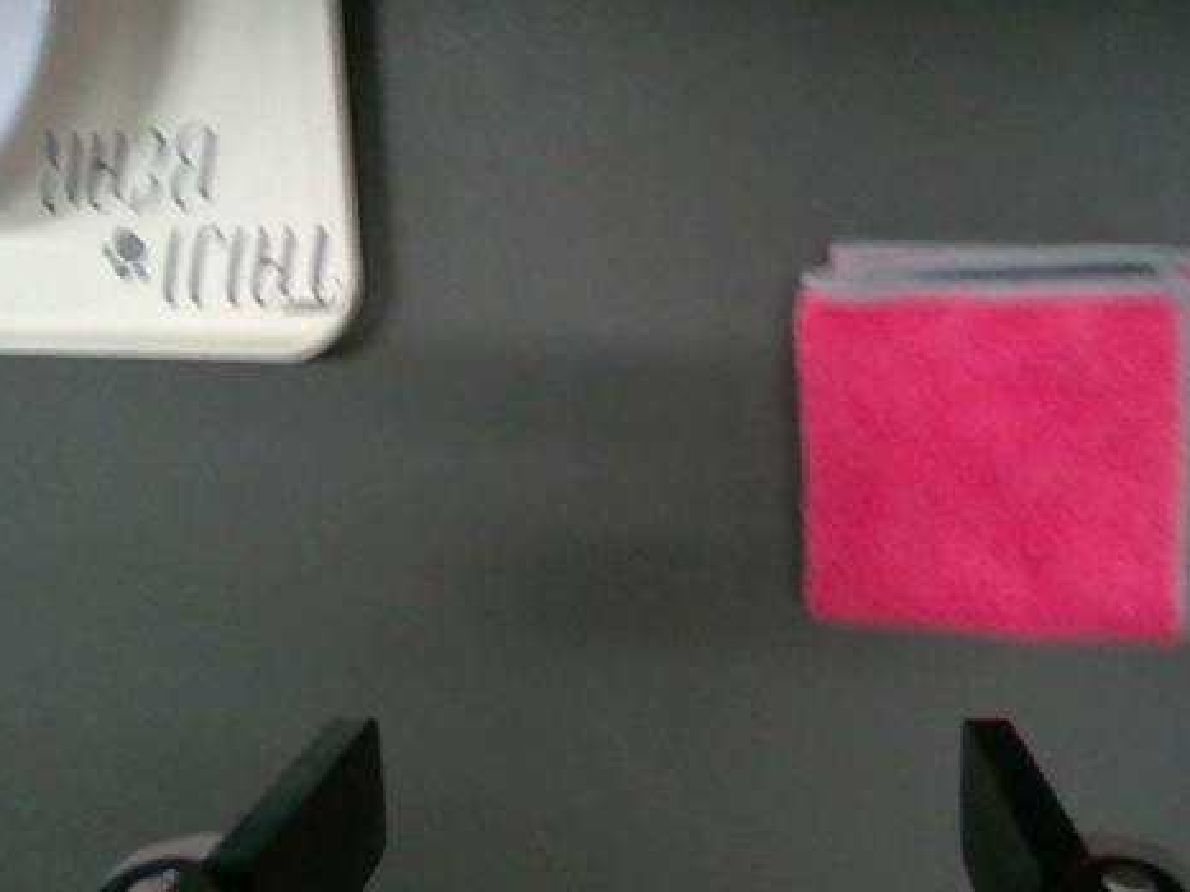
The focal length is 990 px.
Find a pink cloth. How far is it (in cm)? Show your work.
Position in the image: (997, 458)
Edge pixels: (998, 634), (1008, 245)
Apparent size = √((1008 − 998)² + (634 − 245)²) = 389 px
Physical size ≈ 12.5 cm
Distance from the camera = focal length × physical size / apparent size = 990 × 12.5 / 389 = 31.8 cm
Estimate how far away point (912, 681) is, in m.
0.344
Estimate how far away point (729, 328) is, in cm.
33.5
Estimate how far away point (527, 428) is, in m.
0.360
